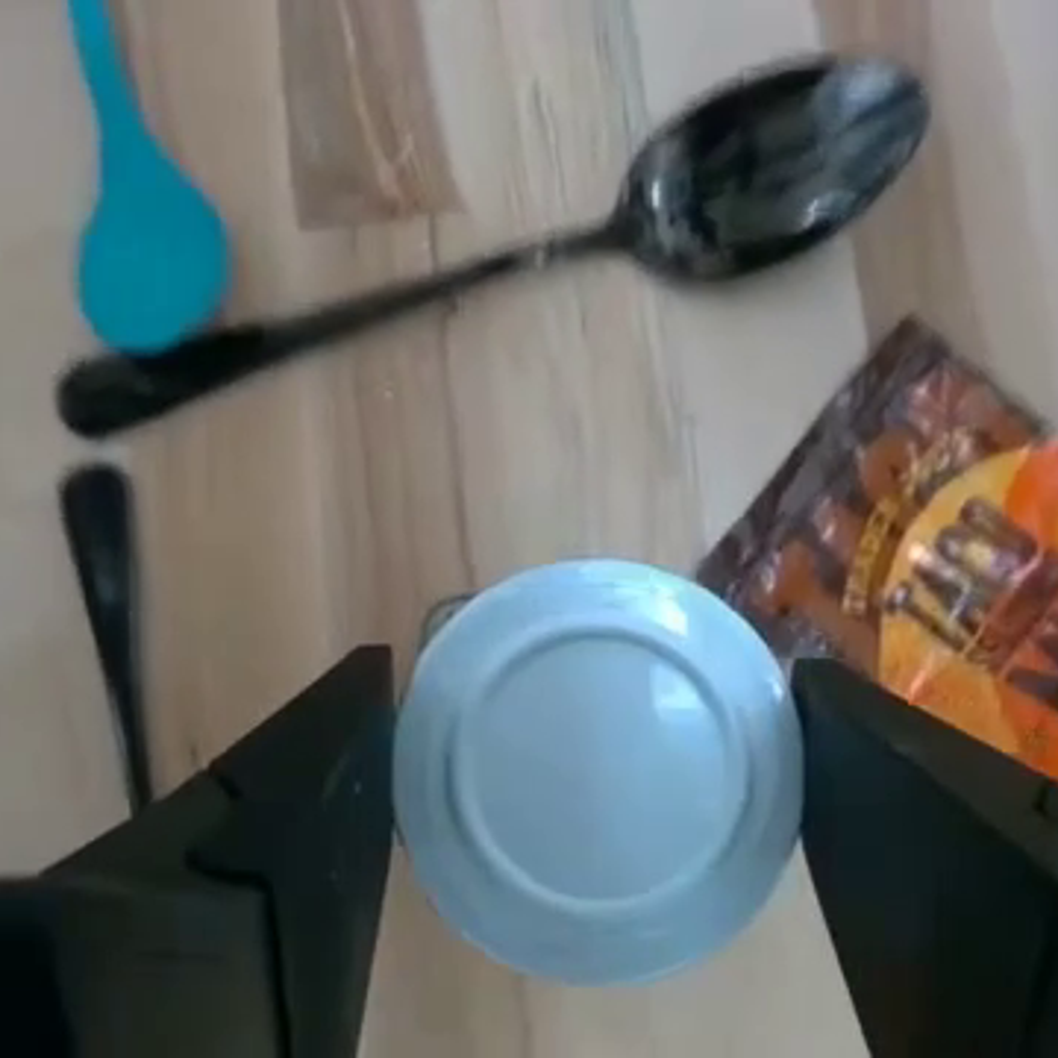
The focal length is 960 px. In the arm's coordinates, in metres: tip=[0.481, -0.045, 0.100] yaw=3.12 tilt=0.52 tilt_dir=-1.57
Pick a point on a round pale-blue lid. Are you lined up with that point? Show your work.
Round pale-blue lid: at (592, 771)
Going straight down, the gripper lands at: (603, 699)
Error right in the picture ≈ -0.002 m
Error up in the picture ≈ -0.007 m
Picture right, in the arm's axes = (cos(yaw), sin(yaw)) = (cos(3.12), sin(3.12)) = (-1.000, 0.022)
Picture up, in the arm's axes = (-sin(yaw), cos(yaw)) = (-0.022, -1.000)
Move = error right × picture right + error up × picture up = -0.002 × (-1.000, 0.022) + (-0.007) × (-0.022, -1.000) = (0.002, 0.007) m
New position = tip + move = (0.481, -0.045) + (0.002, 0.007) = (0.483, -0.038) m
Distance to move = √(0.002² + 0.007²) = 0.007 m
Lined up (within 0.02 m)? 0.007 < 0.02, so yes
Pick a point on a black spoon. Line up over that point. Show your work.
Black spoon: at (542, 251)
Going straight down, the gripper lands at: (603, 699)
Error right in the picture ≈ -0.005 m
Error up in the picture ≈ 0.104 m
Picture right, in the arm's axes = (cos(yaw), sin(yaw)) = (cos(3.12), sin(3.12)) = (-1.000, 0.022)
Picture up, in the arm's axes = (-sin(yaw), cos(yaw)) = (-0.022, -1.000)
Move = error right × picture right + error up × picture up = -0.005 × (-1.000, 0.022) + 0.104 × (-0.022, -1.000) = (0.003, -0.104) m
New position = tip + move = (0.481, -0.045) + (0.003, -0.104) = (0.484, -0.149) m
Distance to move = √(0.003² + (-0.104)²) = 0.104 m
Lined up already (within 0.02 m)? 0.104 ≥ 0.02, so no
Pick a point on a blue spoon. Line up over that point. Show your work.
Blue spoon: at (145, 218)
Going straight down, the gripper lands at: (603, 699)
Error right in the picture ≈ -0.099 m
Error up in the picture ≈ 0.111 m
Picture right, in the arm's axes = (cos(yaw), sin(yaw)) = (cos(3.12), sin(3.12)) = (-1.000, 0.022)
Picture up, in the arm's axes = (-sin(yaw), cos(yaw)) = (-0.022, -1.000)
Move = error right × picture right + error up × picture up = -0.099 × (-1.000, 0.022) + 0.111 × (-0.022, -1.000) = (0.097, -0.113) m
New position = tip + move = (0.481, -0.045) + (0.097, -0.113) = (0.578, -0.158) m
Distance to move = √(0.097² + (-0.113)²) = 0.149 m
Lined up already (within 0.02 m)? 0.149 ≥ 0.02, so no
